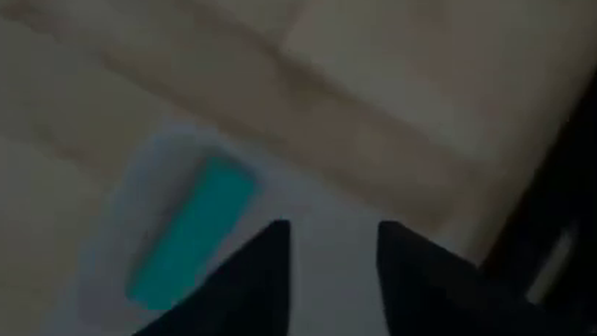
sideways move needed to align with the cyan block @ column 194, row 237 in millimeters? Leave out the unit. Positive means right.

-57

Compute the distance along the gripper's forward axis from the finger tips to the cyan block @ column 194, row 237. Give it in millimeters. Leave out the unit.

101

To line the tool tip up with the cyan block @ column 194, row 237, do you move up or down in the image?

down

